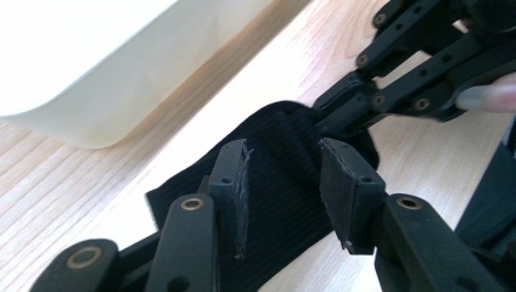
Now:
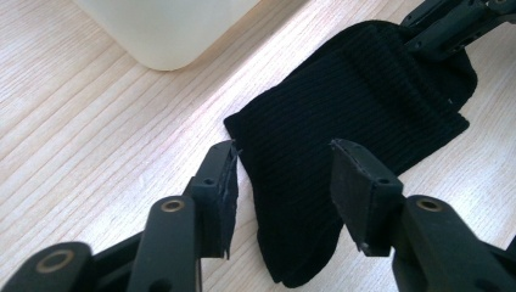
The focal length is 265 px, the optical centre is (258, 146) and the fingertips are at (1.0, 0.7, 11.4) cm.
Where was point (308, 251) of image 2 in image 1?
out of view
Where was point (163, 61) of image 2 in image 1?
[92, 140]
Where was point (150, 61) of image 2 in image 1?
[78, 141]
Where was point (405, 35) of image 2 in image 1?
[314, 119]
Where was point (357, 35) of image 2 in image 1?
[270, 117]
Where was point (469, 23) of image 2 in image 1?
[360, 115]
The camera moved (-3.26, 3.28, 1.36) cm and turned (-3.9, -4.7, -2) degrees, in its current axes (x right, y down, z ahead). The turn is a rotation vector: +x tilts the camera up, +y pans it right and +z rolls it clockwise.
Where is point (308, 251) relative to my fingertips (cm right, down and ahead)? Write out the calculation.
Same point in image 1: out of view, so can't triangulate
Depth ≈ 11.9 cm
Right of the camera = (x − centre x) × depth ÷ focal length = (308 − 258) × 11.9 ÷ 265 = 2.2 cm
Down from the camera = (y − centre y) × depth ÷ focal length = (251 − 146) × 11.9 ÷ 265 = 4.7 cm
From the fingertips = (right, down, depth) − fingertips = (2.2, 4.7, 11.9) − (1.0, 0.7, 11.4) = (1.2, 4.0, 0.5) cm
Between the fingers? no
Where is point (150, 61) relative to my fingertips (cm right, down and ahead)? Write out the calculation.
Same point in image 1: (78, 141)
Lens distortion: small
Corrected for the turn = (78, 141) rotated by (3.9, 4.7, 2) degrees = (108, 118)
Parallax in y = 118 − 61 = 57 px
Pixels from centre = 118 − 146 = -28 px
Depth = (focal length × move down − pixels from centre × move ahead) ÷ parallax = (265 × 3.28 − (-28) × 1.36) ÷ 57 = (869.2 − (-38.08)) ÷ 57 = 907.28 ÷ 57 = 15.9 cm
Right of the camera = (x − centre x) × depth ÷ focal length = (150 − 258) × 15.9 ÷ 265 = -6.5 cm
Down from the camera = (y − centre y) × depth ÷ focal length = (61 − 146) × 15.9 ÷ 265 = -5.1 cm
From the fingertips = (right, down, depth) − fingertips = (-6.5, -5.1, 15.9) − (1.0, 0.7, 11.4) = (-7.5, -5.8, 4.5) cm
Between the fingers? no
